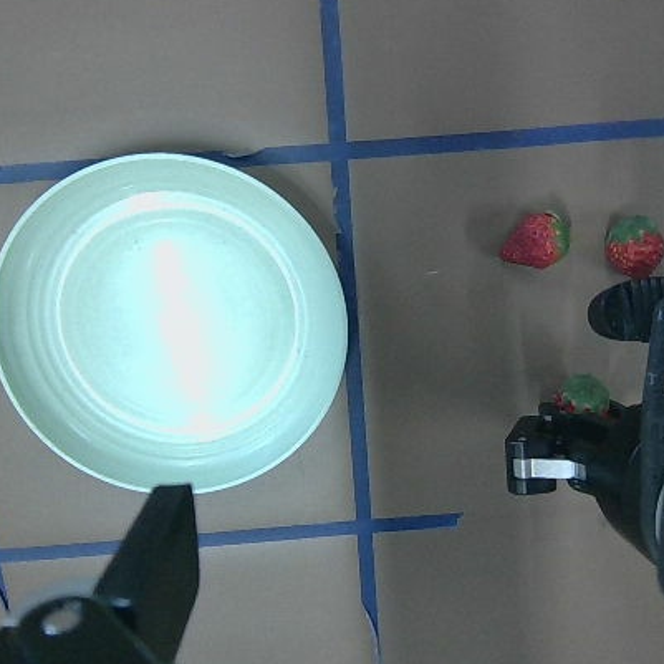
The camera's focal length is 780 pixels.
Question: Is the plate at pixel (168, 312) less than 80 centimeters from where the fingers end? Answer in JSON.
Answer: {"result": true}

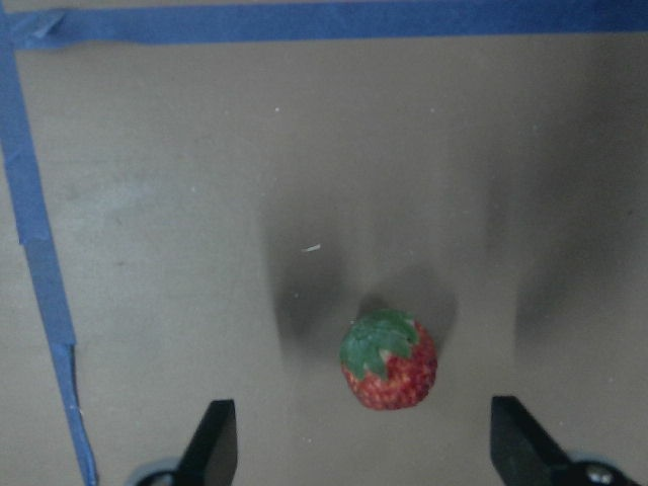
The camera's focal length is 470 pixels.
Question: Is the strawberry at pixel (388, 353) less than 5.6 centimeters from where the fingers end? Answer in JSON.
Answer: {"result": true}

